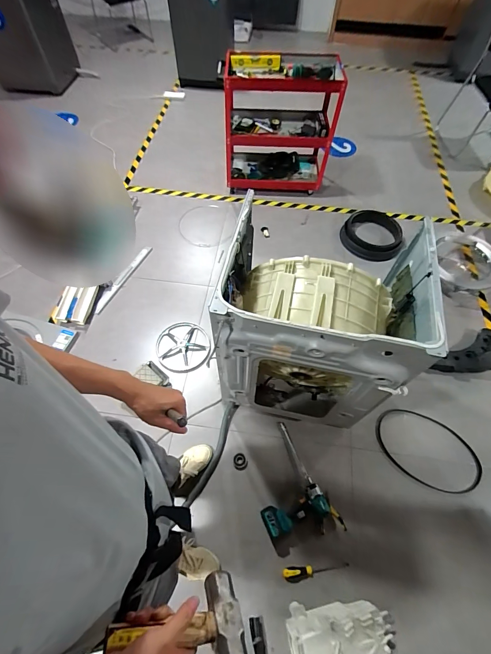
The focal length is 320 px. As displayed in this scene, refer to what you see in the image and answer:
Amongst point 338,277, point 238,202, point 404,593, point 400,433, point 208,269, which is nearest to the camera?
point 338,277

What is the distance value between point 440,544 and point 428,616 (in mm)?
228

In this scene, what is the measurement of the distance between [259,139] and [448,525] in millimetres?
2104

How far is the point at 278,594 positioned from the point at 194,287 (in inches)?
55.60

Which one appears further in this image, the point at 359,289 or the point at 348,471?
the point at 348,471

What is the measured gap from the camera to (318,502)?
120.7 cm

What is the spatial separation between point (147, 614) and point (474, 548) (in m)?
1.321

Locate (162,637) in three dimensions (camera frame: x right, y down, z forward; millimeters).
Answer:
(-91, 340, 346)

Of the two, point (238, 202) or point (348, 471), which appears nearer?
point (348, 471)

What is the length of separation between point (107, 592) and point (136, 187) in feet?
7.489

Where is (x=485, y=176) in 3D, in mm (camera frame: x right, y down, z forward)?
(1654, -1035, 2176)

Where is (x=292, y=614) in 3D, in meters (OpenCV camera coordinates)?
(0.158, 0.954, 1.050)

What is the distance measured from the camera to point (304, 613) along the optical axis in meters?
1.041

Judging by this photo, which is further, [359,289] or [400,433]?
[400,433]

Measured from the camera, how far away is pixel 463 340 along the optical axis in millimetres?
1589

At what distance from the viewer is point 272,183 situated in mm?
2139

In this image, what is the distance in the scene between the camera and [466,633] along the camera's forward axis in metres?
1.053

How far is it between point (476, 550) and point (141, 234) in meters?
2.238

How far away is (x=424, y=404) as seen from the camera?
1.455 meters

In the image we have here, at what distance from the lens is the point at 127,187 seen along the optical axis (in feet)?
7.279

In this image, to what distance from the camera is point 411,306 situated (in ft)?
3.161

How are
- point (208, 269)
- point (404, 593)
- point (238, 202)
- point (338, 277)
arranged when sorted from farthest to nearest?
point (238, 202)
point (208, 269)
point (404, 593)
point (338, 277)

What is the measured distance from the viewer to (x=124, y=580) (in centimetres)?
40.2
